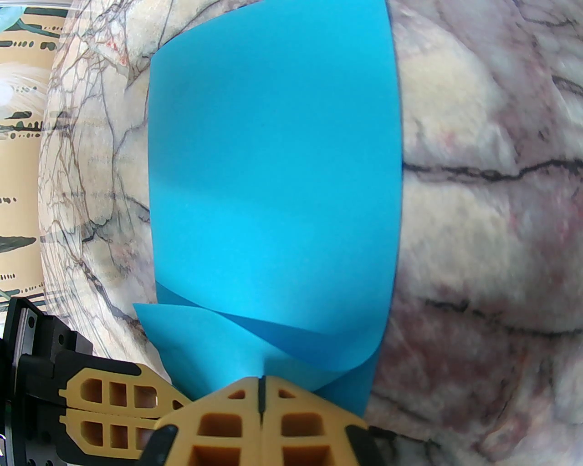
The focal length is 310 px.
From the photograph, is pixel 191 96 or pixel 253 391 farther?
pixel 191 96

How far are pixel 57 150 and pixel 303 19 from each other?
1.203 ft

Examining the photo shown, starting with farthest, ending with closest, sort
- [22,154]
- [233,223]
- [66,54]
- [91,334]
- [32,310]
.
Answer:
[22,154] > [66,54] > [91,334] > [32,310] > [233,223]

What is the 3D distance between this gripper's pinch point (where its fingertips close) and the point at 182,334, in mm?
48

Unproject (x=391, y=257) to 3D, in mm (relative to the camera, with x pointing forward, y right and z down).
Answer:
(63, 28, 5)

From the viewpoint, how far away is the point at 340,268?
0.232 feet

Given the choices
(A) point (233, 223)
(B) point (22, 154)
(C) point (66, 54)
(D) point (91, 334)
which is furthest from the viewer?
(B) point (22, 154)

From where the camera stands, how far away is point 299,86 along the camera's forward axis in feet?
0.235

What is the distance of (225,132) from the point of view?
0.301ft

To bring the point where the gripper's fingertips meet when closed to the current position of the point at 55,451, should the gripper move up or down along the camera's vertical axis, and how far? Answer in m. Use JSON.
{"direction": "down", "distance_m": 0.042}

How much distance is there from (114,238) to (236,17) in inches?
5.55

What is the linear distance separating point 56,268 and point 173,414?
1.359 feet

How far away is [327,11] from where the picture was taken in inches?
2.47

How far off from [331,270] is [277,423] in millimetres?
40

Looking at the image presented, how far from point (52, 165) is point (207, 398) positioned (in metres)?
0.408

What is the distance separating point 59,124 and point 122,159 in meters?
0.250

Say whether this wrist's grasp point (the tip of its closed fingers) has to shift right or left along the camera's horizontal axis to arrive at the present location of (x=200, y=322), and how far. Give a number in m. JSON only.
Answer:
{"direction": "left", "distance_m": 0.026}

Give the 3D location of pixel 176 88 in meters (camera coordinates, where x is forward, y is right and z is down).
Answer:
(0.109, -0.035, -0.059)

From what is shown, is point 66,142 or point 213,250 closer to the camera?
point 213,250

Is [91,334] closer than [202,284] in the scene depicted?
No

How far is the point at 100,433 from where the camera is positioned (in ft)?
0.302

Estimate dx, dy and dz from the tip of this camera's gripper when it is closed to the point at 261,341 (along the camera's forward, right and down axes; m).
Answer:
(0.000, -0.003, -0.016)

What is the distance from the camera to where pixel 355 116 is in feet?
0.208

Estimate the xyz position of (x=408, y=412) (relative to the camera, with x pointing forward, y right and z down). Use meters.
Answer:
(0.061, 0.037, 0.045)

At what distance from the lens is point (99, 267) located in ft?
0.655

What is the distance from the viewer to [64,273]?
1.040ft

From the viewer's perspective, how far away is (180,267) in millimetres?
116
